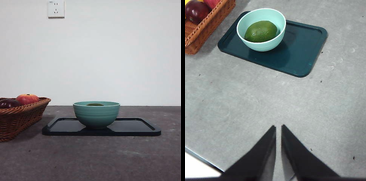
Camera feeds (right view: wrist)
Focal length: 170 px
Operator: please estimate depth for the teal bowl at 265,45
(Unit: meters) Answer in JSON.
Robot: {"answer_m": 0.392}
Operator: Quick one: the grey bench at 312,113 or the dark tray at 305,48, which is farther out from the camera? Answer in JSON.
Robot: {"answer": "dark tray"}
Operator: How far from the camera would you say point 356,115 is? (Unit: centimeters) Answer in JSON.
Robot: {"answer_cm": 33.7}
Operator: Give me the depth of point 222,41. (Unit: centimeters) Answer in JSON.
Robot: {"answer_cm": 48.0}
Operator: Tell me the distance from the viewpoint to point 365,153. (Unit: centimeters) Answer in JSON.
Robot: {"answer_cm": 30.2}
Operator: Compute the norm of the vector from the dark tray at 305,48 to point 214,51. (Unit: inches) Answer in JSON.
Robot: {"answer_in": 9.7}
